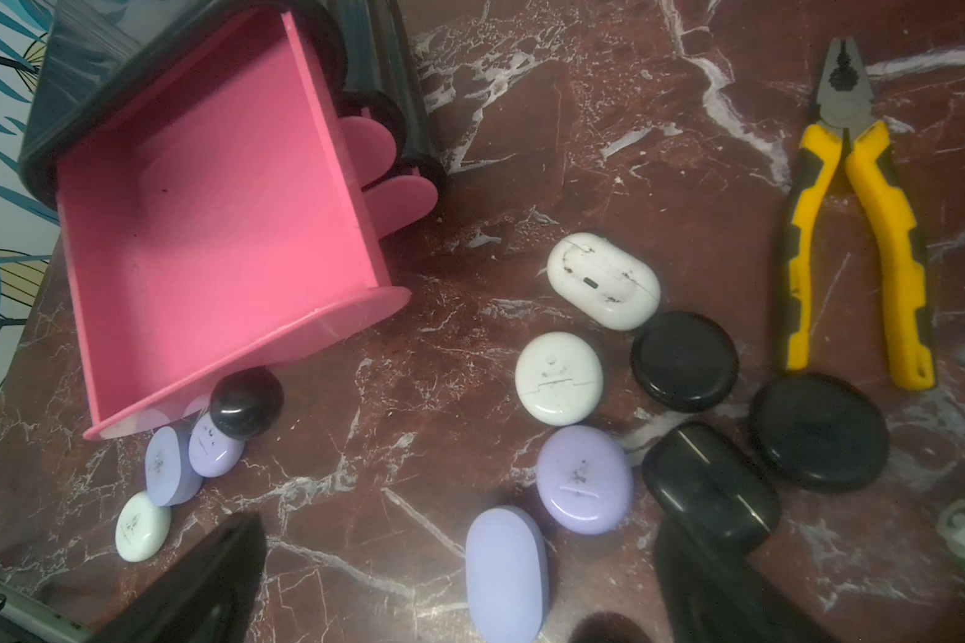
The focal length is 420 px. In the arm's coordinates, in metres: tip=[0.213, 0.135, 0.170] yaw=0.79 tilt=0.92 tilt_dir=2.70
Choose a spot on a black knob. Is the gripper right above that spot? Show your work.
Black knob: pixel (246, 397)
Going straight down, the gripper lands at: (567, 502)
Gap right in the picture ~ -0.115 m
Gap up in the picture ~ 0.041 m
Picture right, in the arm's axes = (cos(yaw), sin(yaw)) = (cos(0.79), sin(0.79)) = (0.704, 0.710)
Picture up, in the arm's axes = (-sin(yaw), cos(yaw)) = (-0.710, 0.704)
Move = gap right * picture right + gap up * picture up = -0.115 * (0.704, 0.710) + 0.041 * (-0.710, 0.704) = (-0.110, -0.053) m
Target = tip + move = (0.213, 0.135) + (-0.110, -0.053) = (0.103, 0.082) m
Distance to move = sqrt((-0.110)**2 + (-0.053)**2) = 0.122 m
Lined up (within 0.02 m)? 0.122 >= 0.02, so no
